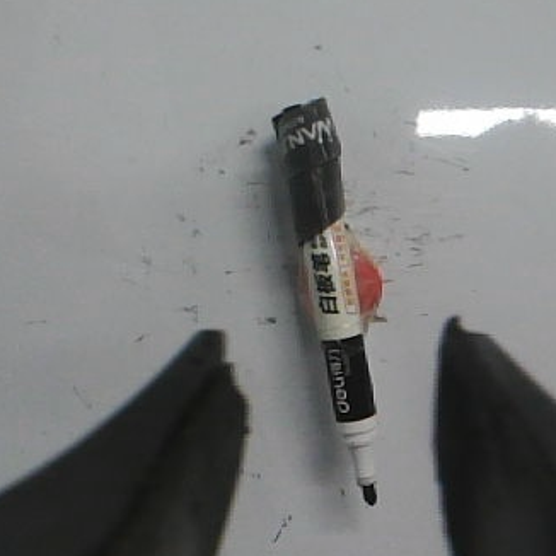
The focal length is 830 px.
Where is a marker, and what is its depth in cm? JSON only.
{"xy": [306, 132], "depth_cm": 27.6}
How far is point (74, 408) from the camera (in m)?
0.308
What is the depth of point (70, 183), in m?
0.305
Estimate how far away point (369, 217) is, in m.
0.305
